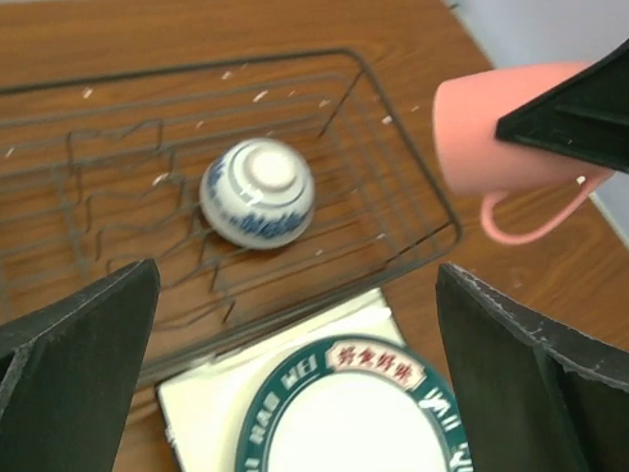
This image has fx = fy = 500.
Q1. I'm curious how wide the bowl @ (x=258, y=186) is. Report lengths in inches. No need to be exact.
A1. 4 inches wide.

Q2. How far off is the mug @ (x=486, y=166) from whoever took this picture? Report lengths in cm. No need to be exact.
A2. It's about 31 centimeters away.

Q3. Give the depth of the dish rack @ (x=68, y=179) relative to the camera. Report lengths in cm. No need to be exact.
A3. Depth: 49 centimeters.

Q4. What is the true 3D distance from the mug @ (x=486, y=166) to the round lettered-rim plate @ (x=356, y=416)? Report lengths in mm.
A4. The distance is about 226 millimeters.

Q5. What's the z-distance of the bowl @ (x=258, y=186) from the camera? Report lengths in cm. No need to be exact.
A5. That's 47 centimeters.

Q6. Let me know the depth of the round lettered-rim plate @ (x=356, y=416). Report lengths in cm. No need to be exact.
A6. Somewhere near 40 centimeters.

